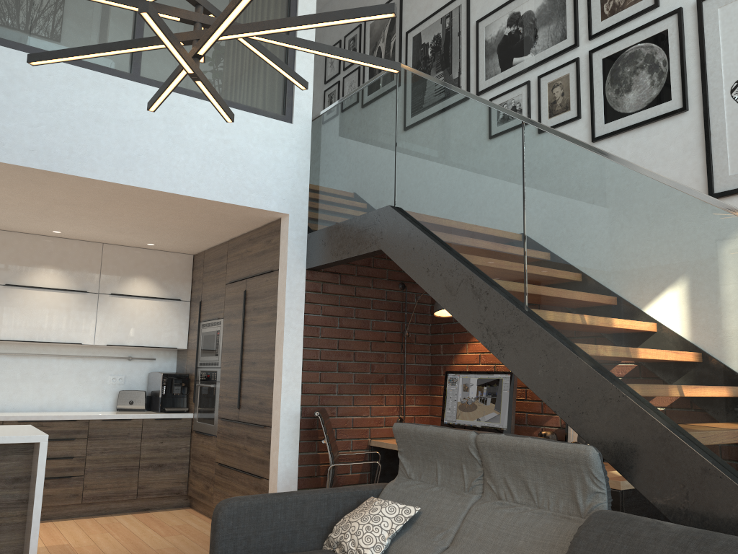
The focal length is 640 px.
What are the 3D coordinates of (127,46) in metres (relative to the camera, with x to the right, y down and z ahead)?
(-0.66, -0.63, 1.74)

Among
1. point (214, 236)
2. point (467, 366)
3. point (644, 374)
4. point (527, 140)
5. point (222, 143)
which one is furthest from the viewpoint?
point (214, 236)

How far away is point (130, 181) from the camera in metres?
4.11

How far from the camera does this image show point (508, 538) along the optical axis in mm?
2568

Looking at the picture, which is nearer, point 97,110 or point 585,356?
point 585,356

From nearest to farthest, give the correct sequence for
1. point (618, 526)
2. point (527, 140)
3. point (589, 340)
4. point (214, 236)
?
1. point (618, 526)
2. point (589, 340)
3. point (527, 140)
4. point (214, 236)

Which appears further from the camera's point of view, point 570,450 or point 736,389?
point 570,450

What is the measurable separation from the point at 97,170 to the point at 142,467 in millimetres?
2899

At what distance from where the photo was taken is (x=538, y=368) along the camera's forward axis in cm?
284

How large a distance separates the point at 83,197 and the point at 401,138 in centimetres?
224

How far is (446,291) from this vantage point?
3412 millimetres

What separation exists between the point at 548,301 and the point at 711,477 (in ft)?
3.22

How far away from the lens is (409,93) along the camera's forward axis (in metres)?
3.97

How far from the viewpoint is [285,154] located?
4.77m

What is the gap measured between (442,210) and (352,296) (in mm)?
1592

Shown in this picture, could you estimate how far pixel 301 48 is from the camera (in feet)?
5.96

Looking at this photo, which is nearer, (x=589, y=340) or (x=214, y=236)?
(x=589, y=340)

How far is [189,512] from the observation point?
567 centimetres

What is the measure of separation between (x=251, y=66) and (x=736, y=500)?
4.08 metres

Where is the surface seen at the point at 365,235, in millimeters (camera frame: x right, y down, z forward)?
(-26, -268, 4136)

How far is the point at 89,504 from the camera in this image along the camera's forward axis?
543cm

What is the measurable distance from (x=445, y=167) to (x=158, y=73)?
84.4 inches

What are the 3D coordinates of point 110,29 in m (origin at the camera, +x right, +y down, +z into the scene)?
(-1.70, -1.63, 4.20)
